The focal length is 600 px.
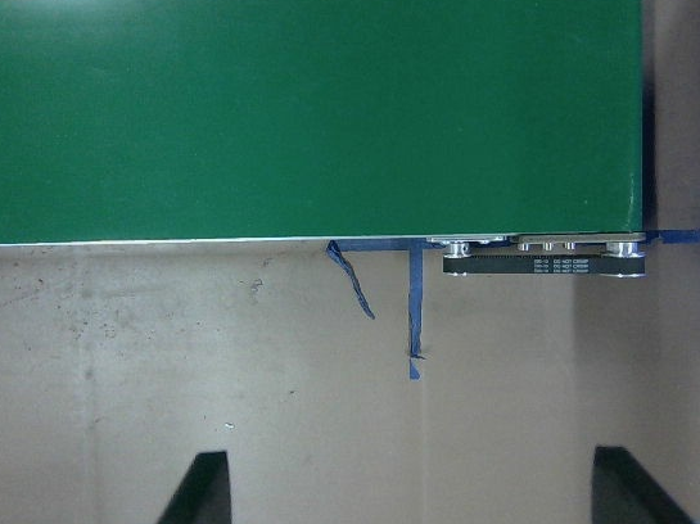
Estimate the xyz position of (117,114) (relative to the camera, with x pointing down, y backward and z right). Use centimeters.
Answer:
(-9.0, -36.8, -14.3)

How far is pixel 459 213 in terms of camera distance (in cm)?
36.6

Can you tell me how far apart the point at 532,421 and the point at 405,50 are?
28.3cm

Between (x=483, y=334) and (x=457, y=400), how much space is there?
2.08 inches

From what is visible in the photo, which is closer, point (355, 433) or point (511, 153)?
point (511, 153)

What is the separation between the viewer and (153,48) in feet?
1.20

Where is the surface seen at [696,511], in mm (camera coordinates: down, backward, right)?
(190, -450, 263)

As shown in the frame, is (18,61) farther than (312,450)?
No

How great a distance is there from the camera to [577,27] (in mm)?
356

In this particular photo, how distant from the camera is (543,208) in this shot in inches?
14.35

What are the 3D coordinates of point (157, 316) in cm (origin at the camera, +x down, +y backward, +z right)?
(4.1, -44.9, -14.3)

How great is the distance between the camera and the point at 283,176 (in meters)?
0.37

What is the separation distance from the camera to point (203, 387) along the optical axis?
45.3 cm

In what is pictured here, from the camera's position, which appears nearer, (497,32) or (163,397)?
(497,32)

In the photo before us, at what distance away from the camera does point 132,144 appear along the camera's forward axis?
369 millimetres

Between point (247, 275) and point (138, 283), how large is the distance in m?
0.08

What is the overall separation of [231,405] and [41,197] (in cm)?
19.7

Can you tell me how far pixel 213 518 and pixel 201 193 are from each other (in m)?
0.26

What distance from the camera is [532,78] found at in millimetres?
359

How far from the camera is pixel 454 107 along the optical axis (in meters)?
0.36

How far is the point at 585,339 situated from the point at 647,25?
9.16 inches
